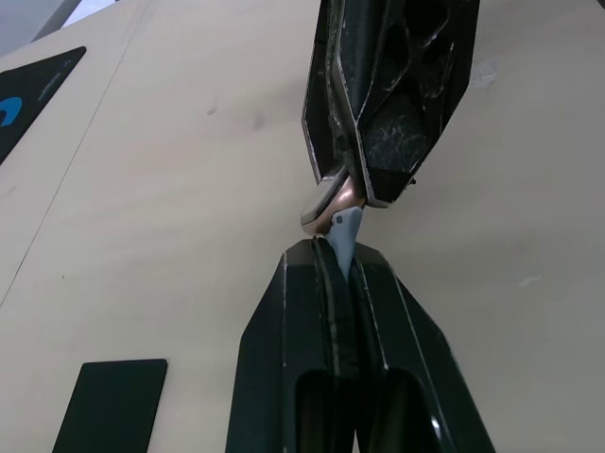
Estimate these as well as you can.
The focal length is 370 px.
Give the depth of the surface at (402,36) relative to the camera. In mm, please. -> 72
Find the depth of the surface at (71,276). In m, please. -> 0.252
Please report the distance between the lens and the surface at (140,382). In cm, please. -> 18.2
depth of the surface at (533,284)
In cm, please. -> 13.5
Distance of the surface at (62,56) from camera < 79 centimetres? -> Yes.
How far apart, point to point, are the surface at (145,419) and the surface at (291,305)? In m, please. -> 0.150
